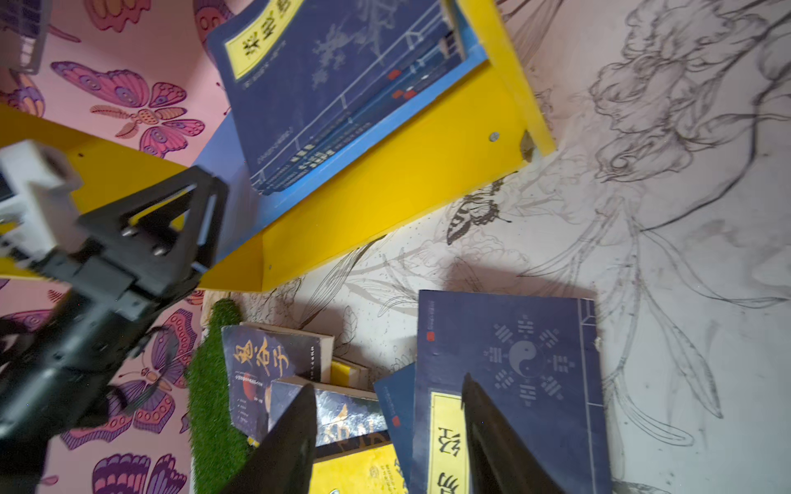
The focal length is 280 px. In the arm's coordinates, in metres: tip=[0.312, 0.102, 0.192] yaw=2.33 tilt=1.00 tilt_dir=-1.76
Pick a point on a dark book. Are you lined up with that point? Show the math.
Dark book: at (520, 342)
Where the gripper would land if lowered straight down: (527, 358)
Gap right in the picture ~ -0.004 m
Gap up in the picture ~ 0.011 m
Picture right, in the arm's axes = (cos(yaw), sin(yaw)) = (cos(2.33), sin(2.33)) = (-0.688, 0.725)
Picture up, in the arm's axes = (-sin(yaw), cos(yaw)) = (-0.725, -0.688)
Move = gap right * picture right + gap up * picture up = -0.004 * (-0.688, 0.725) + 0.011 * (-0.725, -0.688) = (-0.005, -0.010) m
New position = tip + move = (0.312, 0.102) + (-0.005, -0.010) = (0.307, 0.092) m
Length of the move = sqrt((-0.005)**2 + (-0.010)**2) = 0.011 m
Lined up (within 0.02 m)? 0.011 < 0.02, so yes
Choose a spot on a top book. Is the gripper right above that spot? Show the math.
Top book: at (306, 57)
Where the gripper would land if lowered straight down: (527, 358)
Gap right in the picture ~ -0.068 m
Gap up in the picture ~ 0.186 m
Picture right, in the arm's axes = (cos(yaw), sin(yaw)) = (cos(2.33), sin(2.33)) = (-0.688, 0.725)
Picture up, in the arm's axes = (-sin(yaw), cos(yaw)) = (-0.725, -0.688)
Move = gap right * picture right + gap up * picture up = -0.068 * (-0.688, 0.725) + 0.186 * (-0.725, -0.688) = (-0.088, -0.177) m
New position = tip + move = (0.312, 0.102) + (-0.088, -0.177) = (0.224, -0.075) m
Length of the move = sqrt((-0.088)**2 + (-0.177)**2) = 0.198 m
Lined up (within 0.02 m)? 0.198 >= 0.02, so no
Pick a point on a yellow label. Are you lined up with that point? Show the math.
Yellow label: at (251, 45)
Where the gripper would land if lowered straight down: (527, 358)
Gap right in the picture ~ -0.128 m
Gap up in the picture ~ 0.228 m
Picture right, in the arm's axes = (cos(yaw), sin(yaw)) = (cos(2.33), sin(2.33)) = (-0.688, 0.725)
Picture up, in the arm's axes = (-sin(yaw), cos(yaw)) = (-0.725, -0.688)
Move = gap right * picture right + gap up * picture up = -0.128 * (-0.688, 0.725) + 0.228 * (-0.725, -0.688) = (-0.077, -0.250) m
New position = tip + move = (0.312, 0.102) + (-0.077, -0.250) = (0.235, -0.148) m
Length of the move = sqrt((-0.077)**2 + (-0.250)**2) = 0.262 m
Lined up (within 0.02 m)? 0.262 >= 0.02, so no
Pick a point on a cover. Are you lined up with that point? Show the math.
Cover: at (394, 388)
Where the gripper would land if lowered straight down: (527, 358)
Gap right in the picture ~ -0.109 m
Gap up in the picture ~ -0.028 m
Picture right, in the arm's axes = (cos(yaw), sin(yaw)) = (cos(2.33), sin(2.33)) = (-0.688, 0.725)
Picture up, in the arm's axes = (-sin(yaw), cos(yaw)) = (-0.725, -0.688)
Move = gap right * picture right + gap up * picture up = -0.109 * (-0.688, 0.725) + (-0.028) * (-0.725, -0.688) = (0.095, -0.060) m
New position = tip + move = (0.312, 0.102) + (0.095, -0.060) = (0.407, 0.042) m
Length of the move = sqrt(0.095**2 + (-0.060)**2) = 0.112 m
Lined up (within 0.02 m)? 0.112 >= 0.02, so no
